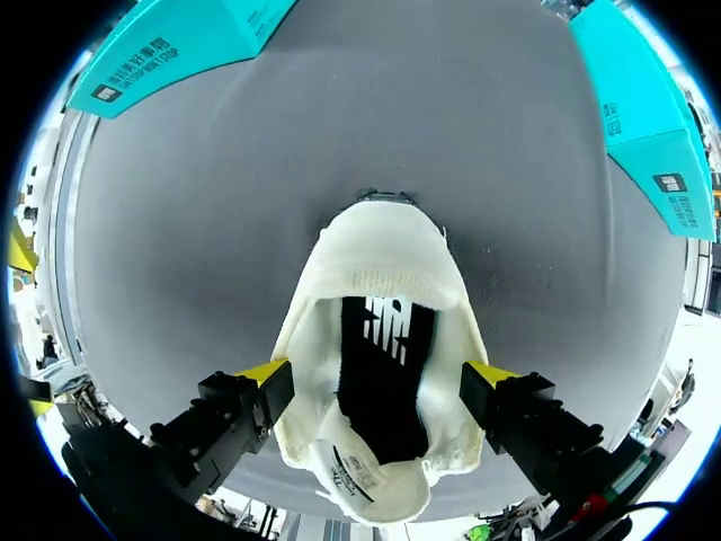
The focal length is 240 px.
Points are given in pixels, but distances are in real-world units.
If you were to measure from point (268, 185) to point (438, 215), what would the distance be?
0.13 m

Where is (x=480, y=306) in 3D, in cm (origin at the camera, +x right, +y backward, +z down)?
(8.4, -18.2, 2.4)

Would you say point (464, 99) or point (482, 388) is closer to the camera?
point (482, 388)

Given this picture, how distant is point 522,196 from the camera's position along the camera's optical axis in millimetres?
166

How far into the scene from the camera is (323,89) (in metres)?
0.15

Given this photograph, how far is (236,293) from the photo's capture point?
0.577ft

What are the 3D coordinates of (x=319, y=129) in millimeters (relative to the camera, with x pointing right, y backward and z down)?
(-46, -153, -115)

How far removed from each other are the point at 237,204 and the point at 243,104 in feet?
0.32

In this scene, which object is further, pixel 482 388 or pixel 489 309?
pixel 489 309

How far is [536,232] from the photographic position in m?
0.17

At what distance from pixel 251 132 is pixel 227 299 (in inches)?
5.74

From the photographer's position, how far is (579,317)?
189 mm

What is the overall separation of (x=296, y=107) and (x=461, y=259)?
183 mm

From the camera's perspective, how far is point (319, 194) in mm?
163

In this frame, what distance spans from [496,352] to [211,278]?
0.874ft

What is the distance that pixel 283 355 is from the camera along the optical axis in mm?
100

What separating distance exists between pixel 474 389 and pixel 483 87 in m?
0.23

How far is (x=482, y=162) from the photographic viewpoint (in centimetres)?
16.0

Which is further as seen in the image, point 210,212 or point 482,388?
point 210,212

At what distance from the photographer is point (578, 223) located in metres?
0.17

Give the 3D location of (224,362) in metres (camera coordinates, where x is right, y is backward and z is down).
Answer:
(-0.152, -0.187, 0.084)
